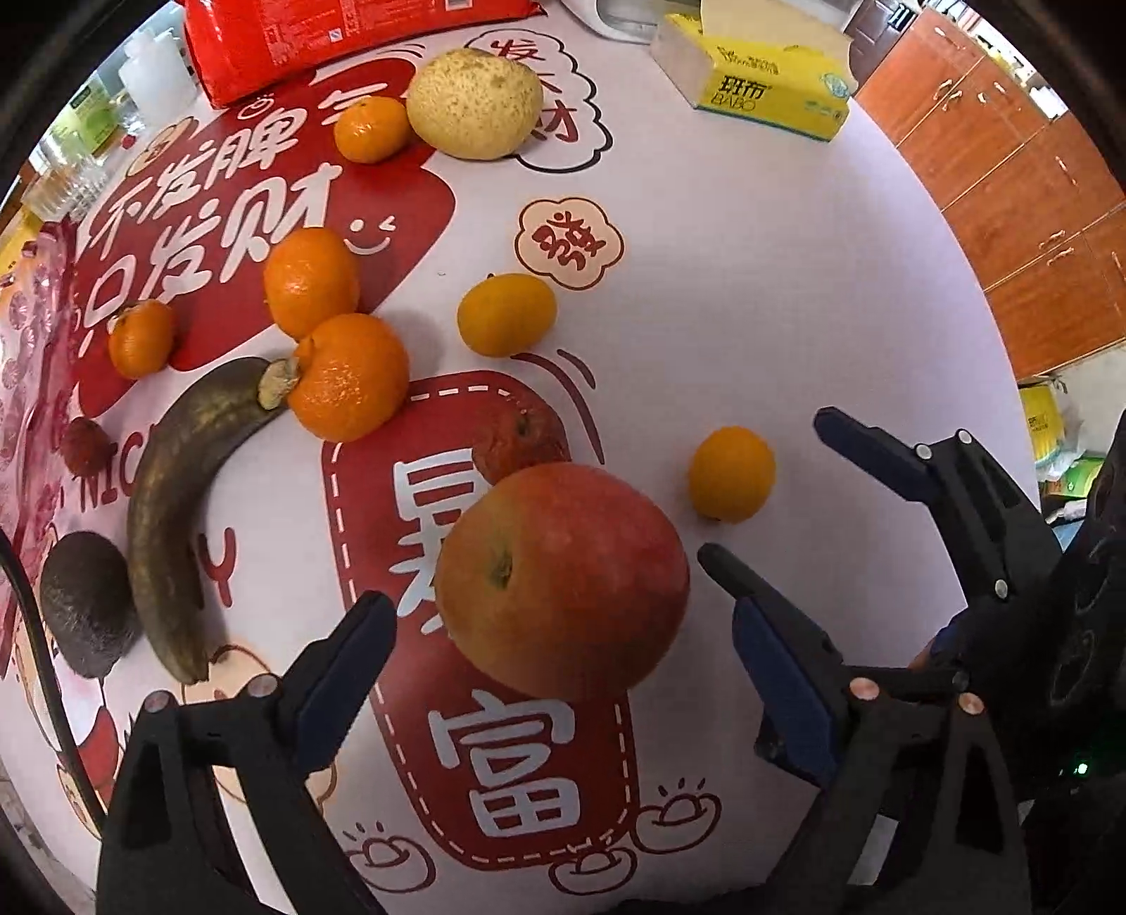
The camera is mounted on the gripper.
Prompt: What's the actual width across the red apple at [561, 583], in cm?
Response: Just about 7 cm.

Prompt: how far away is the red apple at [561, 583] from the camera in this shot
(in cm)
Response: It's 10 cm away.

